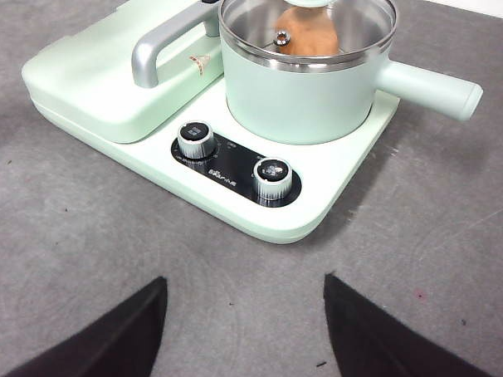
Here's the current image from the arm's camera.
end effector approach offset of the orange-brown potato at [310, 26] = 26.3 centimetres.
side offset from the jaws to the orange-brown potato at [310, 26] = 5.8 centimetres to the right.
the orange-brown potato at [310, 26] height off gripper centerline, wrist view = 9.3 centimetres up.
